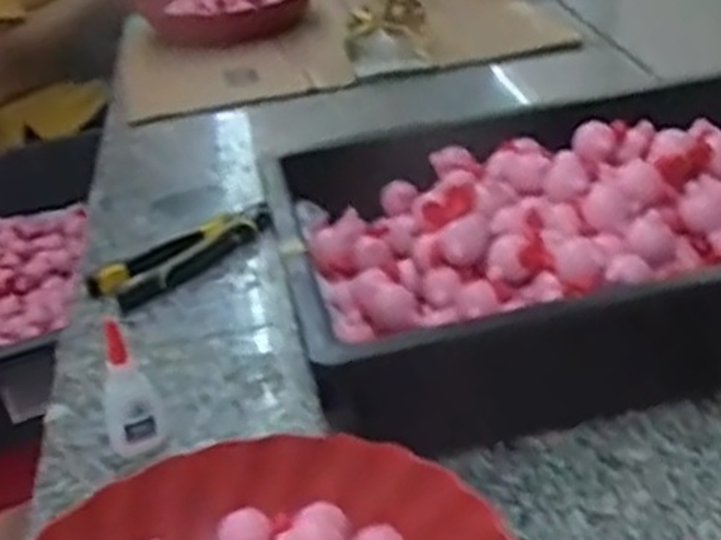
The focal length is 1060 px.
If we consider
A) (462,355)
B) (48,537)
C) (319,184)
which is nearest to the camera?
(48,537)

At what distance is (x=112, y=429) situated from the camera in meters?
0.633

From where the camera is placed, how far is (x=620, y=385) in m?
0.631

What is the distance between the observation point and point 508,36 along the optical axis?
1.203 metres

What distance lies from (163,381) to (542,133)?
0.335 metres

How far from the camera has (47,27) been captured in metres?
1.451

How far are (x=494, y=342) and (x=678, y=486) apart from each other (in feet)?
0.409

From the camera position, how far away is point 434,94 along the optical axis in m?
1.194

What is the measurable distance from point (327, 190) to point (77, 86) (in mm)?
799

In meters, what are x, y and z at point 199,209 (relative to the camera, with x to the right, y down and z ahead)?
(-0.146, -0.055, 0.976)

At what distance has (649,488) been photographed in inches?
22.17

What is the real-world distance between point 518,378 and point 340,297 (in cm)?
14.2

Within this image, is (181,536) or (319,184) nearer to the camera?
(181,536)

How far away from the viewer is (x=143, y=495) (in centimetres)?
53.8

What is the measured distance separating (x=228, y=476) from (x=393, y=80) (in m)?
0.704

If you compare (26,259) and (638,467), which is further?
(26,259)

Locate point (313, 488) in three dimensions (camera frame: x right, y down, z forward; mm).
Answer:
(-24, 113, 553)

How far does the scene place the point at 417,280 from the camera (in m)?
0.681

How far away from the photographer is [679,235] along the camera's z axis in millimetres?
629

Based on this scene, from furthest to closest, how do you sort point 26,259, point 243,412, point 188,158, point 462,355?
point 26,259
point 188,158
point 243,412
point 462,355

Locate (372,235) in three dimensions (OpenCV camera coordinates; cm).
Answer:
(0.8, -2.3, 71.3)

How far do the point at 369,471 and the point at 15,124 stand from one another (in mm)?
1095

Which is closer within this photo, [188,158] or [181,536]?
[181,536]
